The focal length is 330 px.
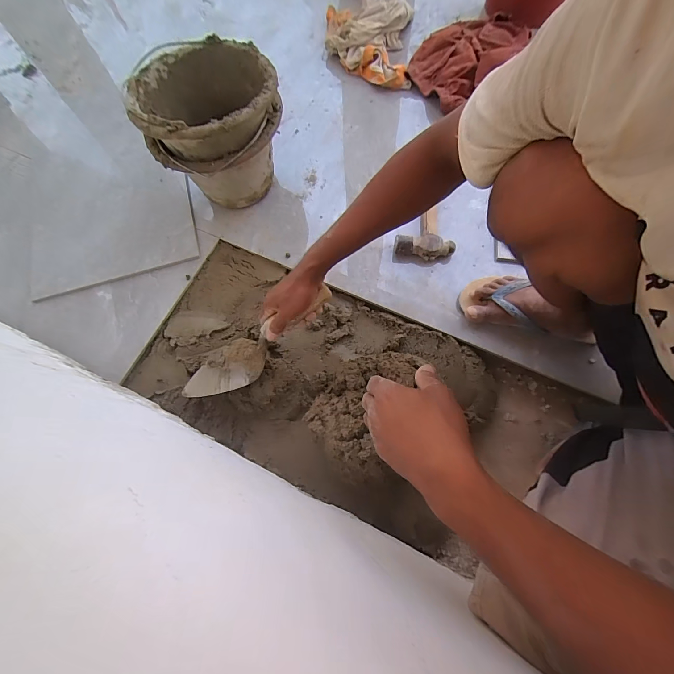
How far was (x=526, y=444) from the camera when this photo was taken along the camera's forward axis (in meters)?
0.603

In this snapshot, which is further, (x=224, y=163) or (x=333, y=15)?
(x=333, y=15)

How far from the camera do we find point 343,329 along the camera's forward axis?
65.2cm

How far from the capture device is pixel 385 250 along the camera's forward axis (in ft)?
2.245

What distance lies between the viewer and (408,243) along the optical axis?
2.155ft

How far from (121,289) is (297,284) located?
44.6 centimetres

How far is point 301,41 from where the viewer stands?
0.903 m

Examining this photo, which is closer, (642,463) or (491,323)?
(642,463)

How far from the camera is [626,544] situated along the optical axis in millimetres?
269

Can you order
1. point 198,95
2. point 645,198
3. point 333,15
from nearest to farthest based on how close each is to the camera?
point 645,198
point 198,95
point 333,15

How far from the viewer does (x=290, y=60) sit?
868 mm

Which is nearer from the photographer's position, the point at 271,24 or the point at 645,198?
the point at 645,198

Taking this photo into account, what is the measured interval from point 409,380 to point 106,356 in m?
0.576

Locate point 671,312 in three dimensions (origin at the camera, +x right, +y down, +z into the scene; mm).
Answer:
(223, -17, 222)

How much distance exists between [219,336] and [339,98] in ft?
2.175

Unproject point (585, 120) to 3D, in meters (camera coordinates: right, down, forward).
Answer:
(0.142, -0.123, 0.190)

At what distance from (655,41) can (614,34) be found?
0.072ft

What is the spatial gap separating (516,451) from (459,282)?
327mm

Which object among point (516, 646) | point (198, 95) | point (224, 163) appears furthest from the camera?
point (198, 95)

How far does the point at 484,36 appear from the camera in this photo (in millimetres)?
797

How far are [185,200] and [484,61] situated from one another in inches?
29.47

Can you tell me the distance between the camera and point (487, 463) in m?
0.592

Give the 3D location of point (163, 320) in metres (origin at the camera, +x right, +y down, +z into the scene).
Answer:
(-0.350, -0.033, 0.672)
